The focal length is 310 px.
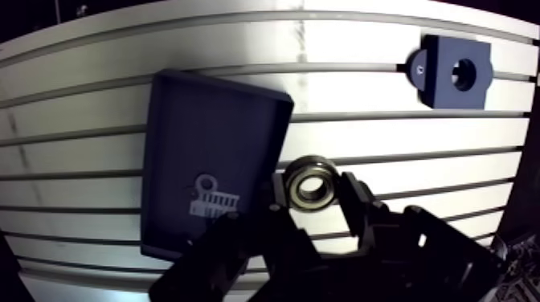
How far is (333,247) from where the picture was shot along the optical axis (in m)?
0.370

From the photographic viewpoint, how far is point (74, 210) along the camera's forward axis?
1.131ft

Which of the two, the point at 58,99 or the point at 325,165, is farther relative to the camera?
the point at 58,99

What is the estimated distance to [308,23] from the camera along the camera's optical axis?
263 mm

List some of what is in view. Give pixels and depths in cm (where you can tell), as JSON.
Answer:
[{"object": "dark tray", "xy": [209, 153], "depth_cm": 30.6}, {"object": "blue housing", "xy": [454, 72]}, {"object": "slotted counter", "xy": [386, 136], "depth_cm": 31.0}, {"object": "bearing", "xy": [312, 182]}]

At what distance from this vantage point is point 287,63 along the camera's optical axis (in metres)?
0.283

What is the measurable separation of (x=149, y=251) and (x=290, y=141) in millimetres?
201

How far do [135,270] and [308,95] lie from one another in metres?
0.323

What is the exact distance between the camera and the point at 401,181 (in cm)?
33.2

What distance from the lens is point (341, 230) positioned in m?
0.357

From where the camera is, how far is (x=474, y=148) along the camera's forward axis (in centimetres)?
32.3

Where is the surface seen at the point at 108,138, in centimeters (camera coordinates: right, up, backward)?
(-16.2, 1.7, -30.4)

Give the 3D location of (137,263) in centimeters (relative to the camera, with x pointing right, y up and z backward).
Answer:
(-16.3, -14.7, -37.4)

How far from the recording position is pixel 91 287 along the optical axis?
383 mm

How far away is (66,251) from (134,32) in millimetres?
324

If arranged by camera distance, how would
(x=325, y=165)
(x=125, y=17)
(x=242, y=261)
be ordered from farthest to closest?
(x=125, y=17)
(x=325, y=165)
(x=242, y=261)

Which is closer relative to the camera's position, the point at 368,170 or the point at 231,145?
the point at 231,145

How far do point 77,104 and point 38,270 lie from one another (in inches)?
12.49
